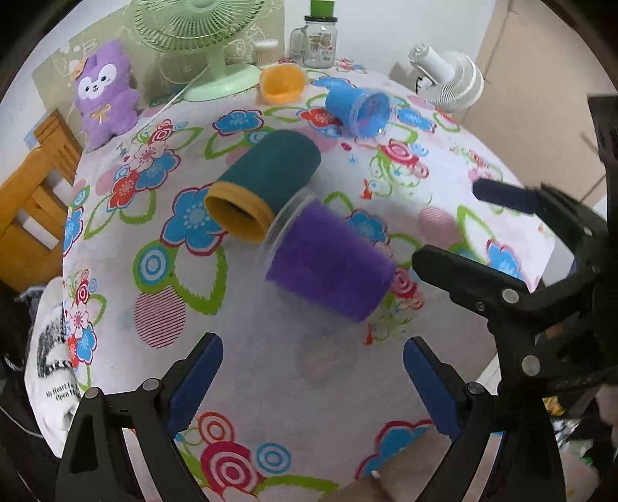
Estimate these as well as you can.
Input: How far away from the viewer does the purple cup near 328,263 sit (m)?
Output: 0.146 metres
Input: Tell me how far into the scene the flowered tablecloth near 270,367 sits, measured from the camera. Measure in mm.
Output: 169 millimetres
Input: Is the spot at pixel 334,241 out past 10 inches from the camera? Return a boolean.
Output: false
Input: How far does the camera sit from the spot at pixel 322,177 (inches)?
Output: 9.7 inches
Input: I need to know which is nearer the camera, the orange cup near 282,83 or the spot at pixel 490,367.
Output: the spot at pixel 490,367
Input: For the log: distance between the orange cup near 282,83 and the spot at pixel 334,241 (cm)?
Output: 32.9 centimetres
